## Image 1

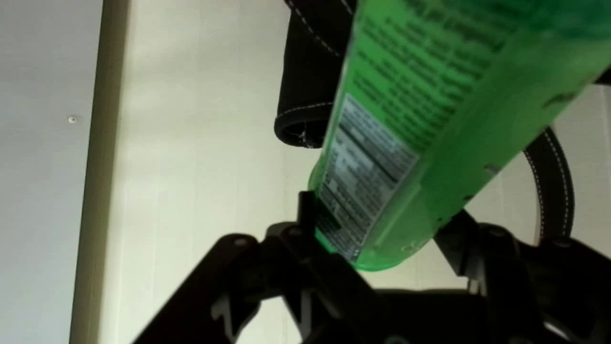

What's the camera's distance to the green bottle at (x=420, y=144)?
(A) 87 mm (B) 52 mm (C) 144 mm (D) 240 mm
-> A
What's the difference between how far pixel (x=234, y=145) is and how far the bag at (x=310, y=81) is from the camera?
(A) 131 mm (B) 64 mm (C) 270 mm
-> C
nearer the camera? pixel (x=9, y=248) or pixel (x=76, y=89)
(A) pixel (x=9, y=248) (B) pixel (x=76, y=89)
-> A
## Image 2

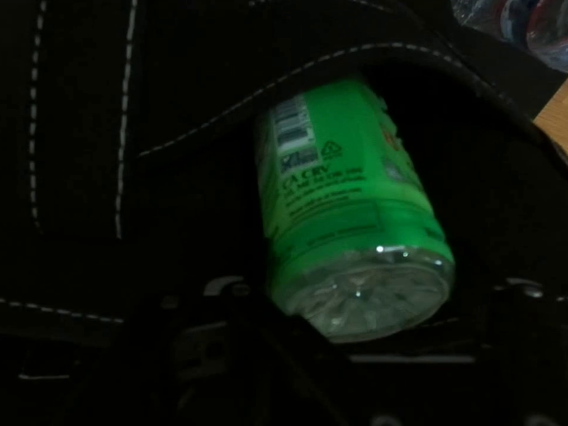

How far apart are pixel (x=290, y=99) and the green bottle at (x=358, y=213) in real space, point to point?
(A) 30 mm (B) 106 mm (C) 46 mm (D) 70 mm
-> D
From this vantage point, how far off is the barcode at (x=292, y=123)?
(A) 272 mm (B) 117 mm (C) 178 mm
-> C
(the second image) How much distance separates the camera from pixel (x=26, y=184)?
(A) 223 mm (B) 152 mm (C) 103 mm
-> B
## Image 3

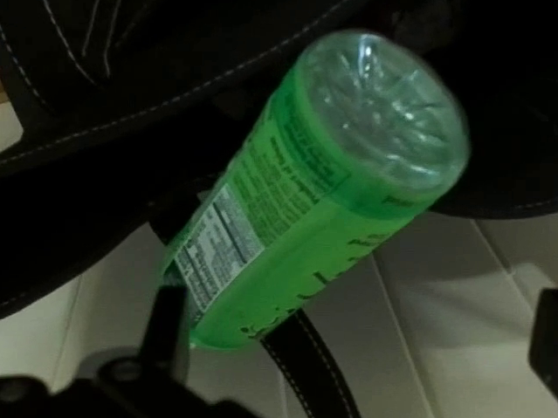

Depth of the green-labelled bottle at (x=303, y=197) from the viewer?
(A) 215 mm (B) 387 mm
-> A
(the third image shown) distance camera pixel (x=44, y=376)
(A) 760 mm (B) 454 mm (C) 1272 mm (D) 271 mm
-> B
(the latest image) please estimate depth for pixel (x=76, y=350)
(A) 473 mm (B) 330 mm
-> A
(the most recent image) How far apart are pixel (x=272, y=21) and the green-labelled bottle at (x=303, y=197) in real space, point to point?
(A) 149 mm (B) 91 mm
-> B
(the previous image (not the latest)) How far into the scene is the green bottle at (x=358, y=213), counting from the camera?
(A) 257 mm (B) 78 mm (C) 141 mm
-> C
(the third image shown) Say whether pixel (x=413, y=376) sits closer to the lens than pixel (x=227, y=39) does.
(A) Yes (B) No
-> B
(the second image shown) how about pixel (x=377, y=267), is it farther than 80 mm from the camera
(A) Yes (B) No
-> A
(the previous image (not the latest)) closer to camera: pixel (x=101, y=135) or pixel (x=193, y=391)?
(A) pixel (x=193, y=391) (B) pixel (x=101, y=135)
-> A
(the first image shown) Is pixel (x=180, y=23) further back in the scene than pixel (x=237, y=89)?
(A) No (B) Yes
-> B
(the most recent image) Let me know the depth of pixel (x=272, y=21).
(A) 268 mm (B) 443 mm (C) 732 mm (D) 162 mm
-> A
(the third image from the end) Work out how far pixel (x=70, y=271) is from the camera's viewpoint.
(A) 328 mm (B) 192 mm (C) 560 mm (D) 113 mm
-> C
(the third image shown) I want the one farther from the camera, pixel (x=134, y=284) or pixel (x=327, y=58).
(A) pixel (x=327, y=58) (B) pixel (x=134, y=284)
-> B
